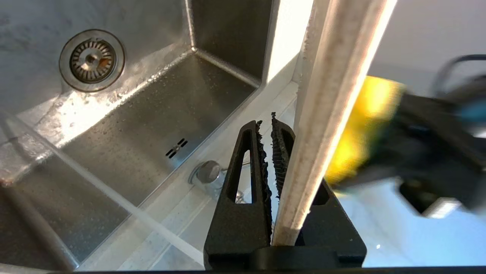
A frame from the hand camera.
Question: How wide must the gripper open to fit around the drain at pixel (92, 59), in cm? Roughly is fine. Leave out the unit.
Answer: 11

